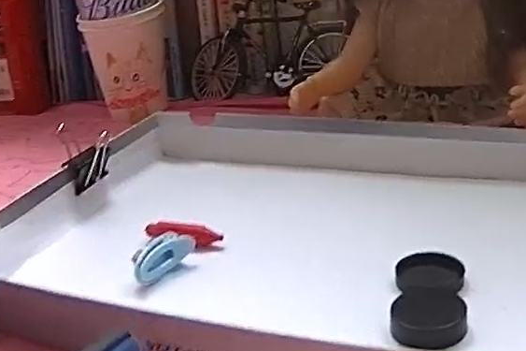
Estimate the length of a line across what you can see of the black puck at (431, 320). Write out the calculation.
True span ≈ 3.2 cm
Edges: (390, 320), (466, 320)
Apparent span = 466 - 390 = 76 px
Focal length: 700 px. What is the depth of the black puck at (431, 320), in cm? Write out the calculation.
Depth = focal length · true span / apparent span = 700 · 3.2 / 76 = 29.5 cm
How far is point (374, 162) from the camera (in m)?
0.46
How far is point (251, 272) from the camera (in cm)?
34.9
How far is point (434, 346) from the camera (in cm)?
28.4
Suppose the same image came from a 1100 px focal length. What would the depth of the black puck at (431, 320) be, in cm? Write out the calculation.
Depth = focal length · true span / apparent span = 1100 · 3.2 / 76 = 46.3 cm
